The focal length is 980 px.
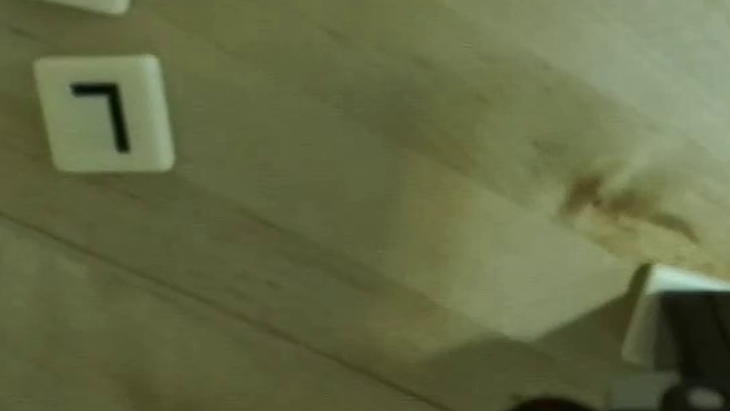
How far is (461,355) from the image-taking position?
0.17 m

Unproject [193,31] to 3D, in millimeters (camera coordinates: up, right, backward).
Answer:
(27, -26, -162)

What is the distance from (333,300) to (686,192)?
64mm

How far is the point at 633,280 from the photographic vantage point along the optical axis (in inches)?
6.51

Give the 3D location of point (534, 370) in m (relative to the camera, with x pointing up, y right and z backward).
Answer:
(-0.030, 0.030, -0.174)

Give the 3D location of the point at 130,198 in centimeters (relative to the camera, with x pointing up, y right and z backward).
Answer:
(0.1, -3.9, -17.3)

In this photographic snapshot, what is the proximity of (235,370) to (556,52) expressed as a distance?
0.266ft

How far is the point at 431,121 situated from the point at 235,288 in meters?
0.05

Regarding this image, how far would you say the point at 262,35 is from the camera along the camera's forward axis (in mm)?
160

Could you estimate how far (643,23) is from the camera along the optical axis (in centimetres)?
15.0

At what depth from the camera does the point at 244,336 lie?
0.18m

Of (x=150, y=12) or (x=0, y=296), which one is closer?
(x=150, y=12)

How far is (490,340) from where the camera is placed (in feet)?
0.57

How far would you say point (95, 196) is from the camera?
174 millimetres

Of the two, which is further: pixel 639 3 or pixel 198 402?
pixel 198 402

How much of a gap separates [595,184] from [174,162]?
7.0 centimetres

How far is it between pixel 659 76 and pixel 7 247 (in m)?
0.11

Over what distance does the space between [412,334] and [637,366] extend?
4.1 centimetres

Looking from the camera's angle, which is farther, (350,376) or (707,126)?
(350,376)

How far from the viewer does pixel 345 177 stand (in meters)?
0.17

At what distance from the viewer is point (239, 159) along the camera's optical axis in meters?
0.17
